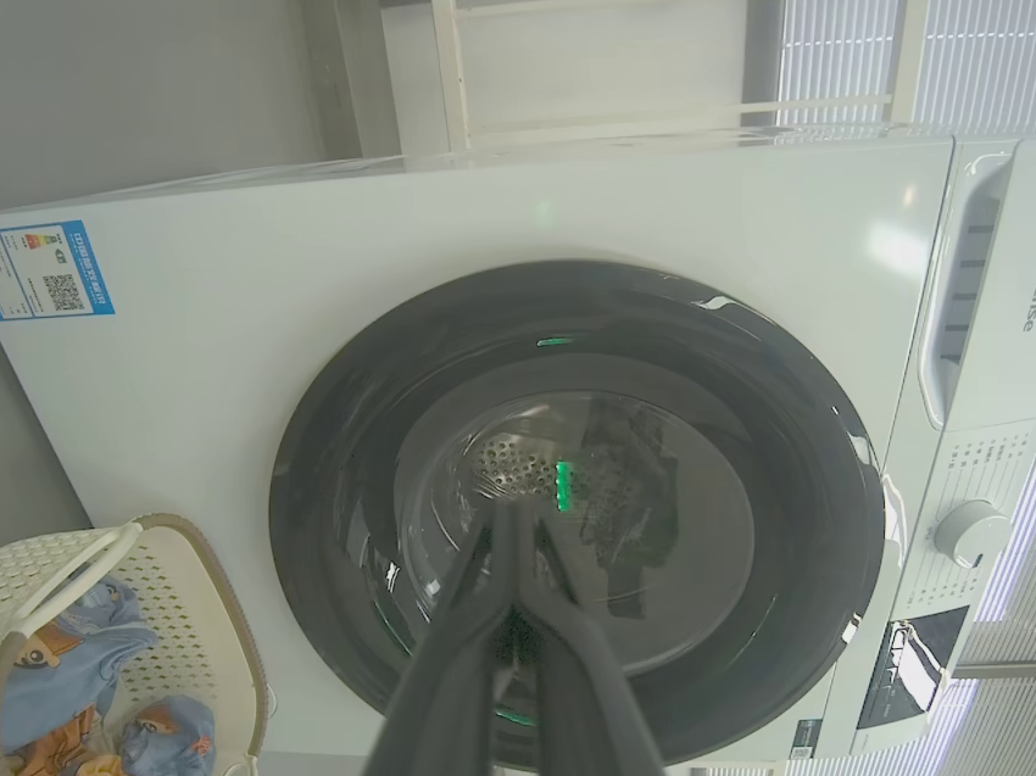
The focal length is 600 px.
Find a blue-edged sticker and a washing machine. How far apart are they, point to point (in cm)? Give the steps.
Blue-edged sticker: at (34, 262), depth ≈ 42.7 cm
Washing machine: at (711, 335), depth ≈ 39.0 cm
Offset across the image ≈ 49.0 cm
Depth offset = 42.7 - 39.0 = 3.7 cm
Distance = √(offset across the image² + depth offset²) = √(49.0² + 3.7²) = 49.1 cm
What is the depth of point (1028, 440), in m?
0.46
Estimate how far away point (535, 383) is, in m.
0.44
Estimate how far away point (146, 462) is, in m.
0.51
